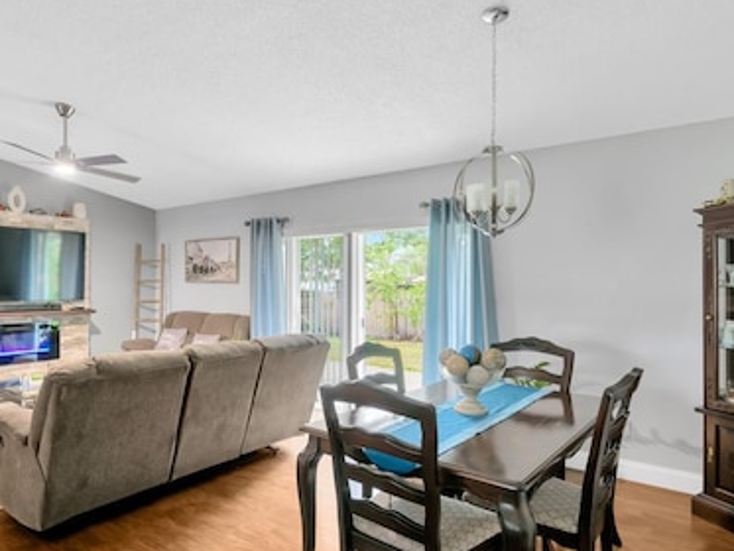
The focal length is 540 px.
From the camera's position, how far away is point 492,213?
2.69 m

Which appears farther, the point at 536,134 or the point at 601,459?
the point at 536,134

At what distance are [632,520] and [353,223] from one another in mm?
3274

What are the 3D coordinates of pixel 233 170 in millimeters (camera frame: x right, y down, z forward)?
(-1393, -1075, 5363)

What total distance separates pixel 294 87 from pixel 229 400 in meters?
2.15

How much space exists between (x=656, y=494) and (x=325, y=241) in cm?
351

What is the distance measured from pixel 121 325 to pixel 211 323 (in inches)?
69.2

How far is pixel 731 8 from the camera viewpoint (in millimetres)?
2729

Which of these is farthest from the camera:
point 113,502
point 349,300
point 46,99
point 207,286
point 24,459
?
point 207,286

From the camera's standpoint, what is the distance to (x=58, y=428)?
8.20 feet

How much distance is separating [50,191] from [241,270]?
8.63ft

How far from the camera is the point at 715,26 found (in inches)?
113

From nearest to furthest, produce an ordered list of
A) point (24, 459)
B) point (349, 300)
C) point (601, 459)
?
point (601, 459) < point (24, 459) < point (349, 300)

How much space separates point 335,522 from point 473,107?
278 cm

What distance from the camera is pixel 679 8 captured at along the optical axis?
2709 millimetres

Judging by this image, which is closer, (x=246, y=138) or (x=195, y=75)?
(x=195, y=75)

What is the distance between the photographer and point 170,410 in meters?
3.10

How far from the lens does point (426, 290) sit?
4.86 meters

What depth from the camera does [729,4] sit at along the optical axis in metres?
2.70

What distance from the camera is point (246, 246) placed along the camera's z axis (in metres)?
6.40

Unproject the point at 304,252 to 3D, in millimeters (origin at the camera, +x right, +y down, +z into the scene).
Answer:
(-738, -249, 5960)

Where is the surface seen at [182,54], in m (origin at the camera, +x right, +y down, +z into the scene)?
(-1.17, -1.38, 3.23)
